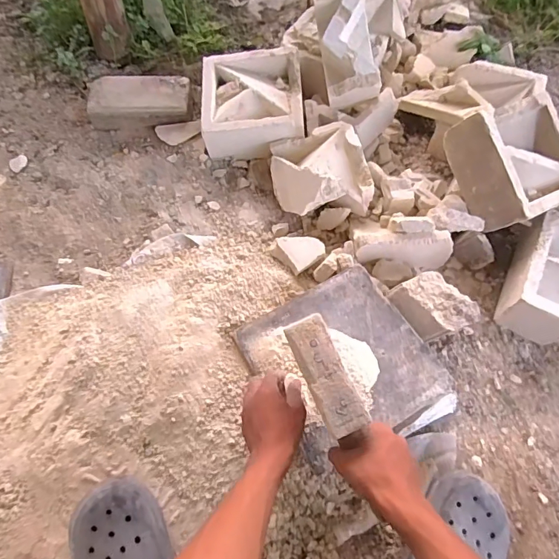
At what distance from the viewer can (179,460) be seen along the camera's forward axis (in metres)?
0.618

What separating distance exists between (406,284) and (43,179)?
2.410 feet

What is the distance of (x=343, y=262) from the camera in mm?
769

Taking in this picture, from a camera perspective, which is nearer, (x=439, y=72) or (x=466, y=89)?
(x=466, y=89)

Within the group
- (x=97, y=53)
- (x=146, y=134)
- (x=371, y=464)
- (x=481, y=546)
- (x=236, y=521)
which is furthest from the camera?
(x=97, y=53)

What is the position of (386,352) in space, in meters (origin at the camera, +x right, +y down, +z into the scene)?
(0.164, 0.111, 0.676)

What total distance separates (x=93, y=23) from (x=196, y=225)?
0.527m

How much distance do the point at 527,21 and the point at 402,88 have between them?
43.2cm

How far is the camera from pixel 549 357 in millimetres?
764

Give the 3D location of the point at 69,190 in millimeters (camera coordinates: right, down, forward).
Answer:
(-417, -177, 879)

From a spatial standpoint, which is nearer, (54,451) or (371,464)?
(371,464)

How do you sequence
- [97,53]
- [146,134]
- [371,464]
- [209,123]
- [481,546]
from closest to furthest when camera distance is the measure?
1. [371,464]
2. [481,546]
3. [209,123]
4. [146,134]
5. [97,53]

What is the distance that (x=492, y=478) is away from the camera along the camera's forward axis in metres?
0.666

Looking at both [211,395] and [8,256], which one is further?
[8,256]

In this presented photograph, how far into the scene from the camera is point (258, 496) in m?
0.432

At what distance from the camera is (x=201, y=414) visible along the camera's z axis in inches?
25.04

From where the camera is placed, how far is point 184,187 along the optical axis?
0.893 meters

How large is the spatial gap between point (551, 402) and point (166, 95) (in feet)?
3.008

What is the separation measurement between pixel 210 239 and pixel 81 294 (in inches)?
9.43

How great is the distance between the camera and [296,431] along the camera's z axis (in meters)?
0.543

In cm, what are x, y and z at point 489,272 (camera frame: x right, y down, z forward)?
(39.3, -1.3, 82.9)

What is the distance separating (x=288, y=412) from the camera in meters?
0.552

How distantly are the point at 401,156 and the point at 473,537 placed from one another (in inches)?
28.41
